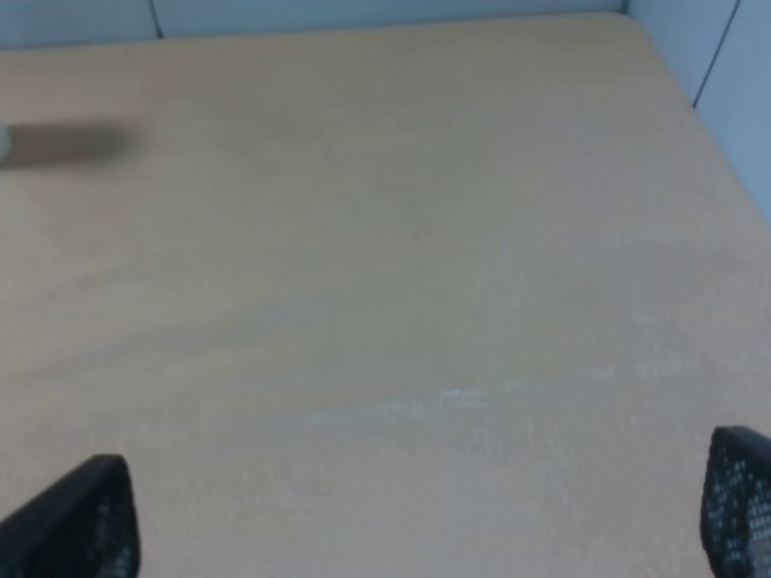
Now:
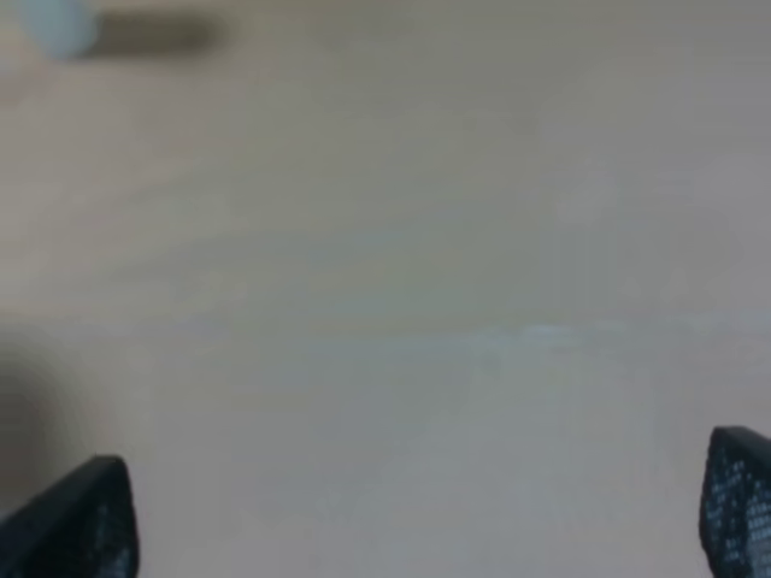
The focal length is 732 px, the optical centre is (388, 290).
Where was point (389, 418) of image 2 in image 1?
[303, 500]
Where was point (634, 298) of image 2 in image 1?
[534, 362]
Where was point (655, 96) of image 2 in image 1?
[535, 186]
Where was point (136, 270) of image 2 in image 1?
[35, 375]
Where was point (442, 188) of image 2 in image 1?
[345, 276]
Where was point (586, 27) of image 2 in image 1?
[467, 132]
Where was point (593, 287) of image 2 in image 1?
[495, 355]
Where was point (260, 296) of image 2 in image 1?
[166, 391]
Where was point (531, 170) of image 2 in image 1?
[428, 255]
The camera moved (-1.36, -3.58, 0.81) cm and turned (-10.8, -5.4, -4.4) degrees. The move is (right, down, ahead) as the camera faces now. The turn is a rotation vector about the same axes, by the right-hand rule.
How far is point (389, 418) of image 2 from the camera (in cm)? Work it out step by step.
In image 1: (303, 500)
Lens distortion: small
With the camera's turn undone = (303, 500) rotated by (10.8, 5.4, 4.4) degrees = (364, 352)
Parallax in y = 352 − 418 = -66 px
Pixels from centre = 352 − 290 = 62 px
Depth = (focal length × move down − pixels from centre × move ahead) / parallax = (732 × (-3.58) − 62 × 0.81) / (-66) = (-2620.56 − 50.22) / (-66) = -2670.78 / (-66) = 40.5 cm
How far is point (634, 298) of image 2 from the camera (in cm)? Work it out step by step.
In image 1: (534, 362)
Lens distortion: small
With the camera's turn undone = (534, 362) rotated by (10.8, 5.4, 4.4) degrees = (606, 238)
Parallax in y = 238 − 298 = -60 px
Pixels from centre = 238 − 290 = -52 px
Depth = (focal length × move down − pixels from centre × move ahead) / parallax = (732 × (-3.58) − (-52) × 0.81) / (-60) = (-2620.56 − (-42.12)) / (-60) = -2578.44 / (-60) = 43.0 cm
